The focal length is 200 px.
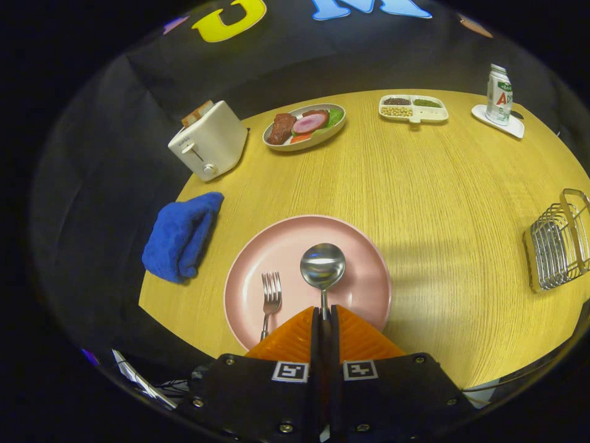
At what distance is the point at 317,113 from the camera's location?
39.4 centimetres

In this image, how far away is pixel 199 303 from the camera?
0.837 ft

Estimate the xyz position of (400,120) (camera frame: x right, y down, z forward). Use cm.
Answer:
(20.6, -24.4, 32.7)

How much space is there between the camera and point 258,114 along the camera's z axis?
648 millimetres

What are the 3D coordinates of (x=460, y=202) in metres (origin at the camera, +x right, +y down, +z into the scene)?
(0.200, -0.030, 0.187)

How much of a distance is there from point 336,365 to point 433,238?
0.597ft

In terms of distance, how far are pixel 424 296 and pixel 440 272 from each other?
33 millimetres

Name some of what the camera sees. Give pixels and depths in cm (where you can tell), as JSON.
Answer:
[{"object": "round pink plate", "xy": [358, 290], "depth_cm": 17.8}, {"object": "wire cutlery holder", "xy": [562, 246]}, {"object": "metal fork", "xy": [270, 296], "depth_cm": 21.3}, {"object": "shiny metal spoon", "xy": [322, 266], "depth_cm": 15.5}]

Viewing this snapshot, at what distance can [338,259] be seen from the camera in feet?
0.514

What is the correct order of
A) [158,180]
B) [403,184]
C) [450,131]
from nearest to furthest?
[403,184]
[450,131]
[158,180]

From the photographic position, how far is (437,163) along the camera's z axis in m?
0.234

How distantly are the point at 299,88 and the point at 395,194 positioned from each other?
561 mm

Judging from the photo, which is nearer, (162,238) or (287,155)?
(162,238)

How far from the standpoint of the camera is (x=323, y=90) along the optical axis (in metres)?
0.518

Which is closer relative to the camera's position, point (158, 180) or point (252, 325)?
point (252, 325)

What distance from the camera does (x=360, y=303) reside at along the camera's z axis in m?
0.170

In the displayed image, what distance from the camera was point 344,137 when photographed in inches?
13.80

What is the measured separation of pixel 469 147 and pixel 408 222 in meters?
0.225
